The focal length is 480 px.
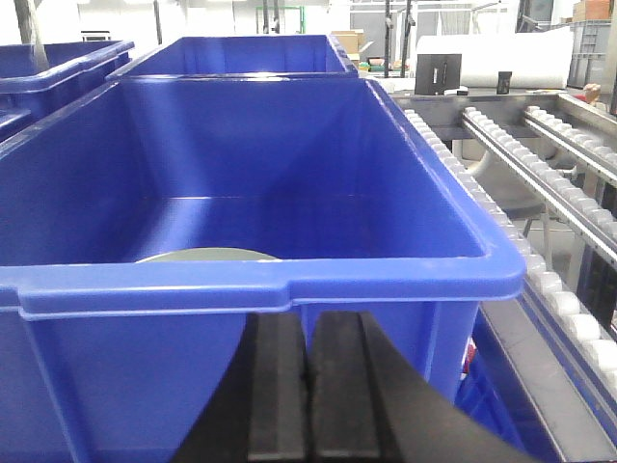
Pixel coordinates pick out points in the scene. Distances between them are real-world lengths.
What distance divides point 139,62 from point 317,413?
74.5 cm

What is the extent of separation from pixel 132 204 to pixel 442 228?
466 mm

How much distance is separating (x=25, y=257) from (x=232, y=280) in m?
0.281

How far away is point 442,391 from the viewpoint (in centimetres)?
26.4

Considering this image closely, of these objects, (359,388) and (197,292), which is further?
(197,292)

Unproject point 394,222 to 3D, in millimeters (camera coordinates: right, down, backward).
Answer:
(84, 6, -463)

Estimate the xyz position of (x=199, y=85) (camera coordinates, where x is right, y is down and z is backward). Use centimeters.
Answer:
(-14.0, -16.9, -61.8)

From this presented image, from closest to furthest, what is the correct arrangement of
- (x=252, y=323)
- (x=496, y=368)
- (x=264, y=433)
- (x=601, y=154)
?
(x=264, y=433) < (x=252, y=323) < (x=496, y=368) < (x=601, y=154)

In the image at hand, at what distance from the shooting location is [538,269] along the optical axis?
0.518 meters

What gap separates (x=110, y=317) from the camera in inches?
8.82

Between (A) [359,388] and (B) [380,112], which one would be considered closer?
(A) [359,388]

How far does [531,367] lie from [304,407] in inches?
13.77

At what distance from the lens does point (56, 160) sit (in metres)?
0.454

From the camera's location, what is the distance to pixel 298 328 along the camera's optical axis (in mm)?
102

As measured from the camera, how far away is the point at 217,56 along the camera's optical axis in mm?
1112

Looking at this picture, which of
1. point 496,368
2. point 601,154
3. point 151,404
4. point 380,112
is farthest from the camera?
point 601,154

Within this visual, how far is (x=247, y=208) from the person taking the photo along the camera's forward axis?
0.662 m

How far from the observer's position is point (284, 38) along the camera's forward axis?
1.153 meters

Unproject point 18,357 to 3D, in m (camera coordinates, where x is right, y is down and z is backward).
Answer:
(-0.142, 0.070, -0.236)

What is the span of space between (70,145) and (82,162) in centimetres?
3.1

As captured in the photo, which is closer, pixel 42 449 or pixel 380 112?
pixel 42 449

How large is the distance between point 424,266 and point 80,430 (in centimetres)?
21.0

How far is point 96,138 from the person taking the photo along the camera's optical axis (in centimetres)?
54.5
